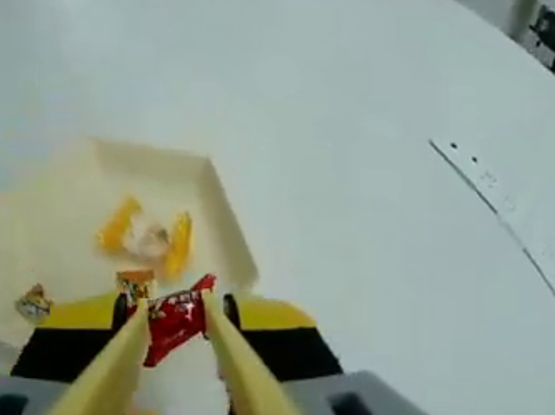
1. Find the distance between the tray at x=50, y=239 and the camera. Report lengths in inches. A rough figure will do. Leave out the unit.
10
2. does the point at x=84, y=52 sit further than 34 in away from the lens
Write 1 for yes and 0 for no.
0
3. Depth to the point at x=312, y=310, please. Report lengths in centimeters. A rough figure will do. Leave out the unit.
27
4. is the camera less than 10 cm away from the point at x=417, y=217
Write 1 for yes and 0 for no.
0
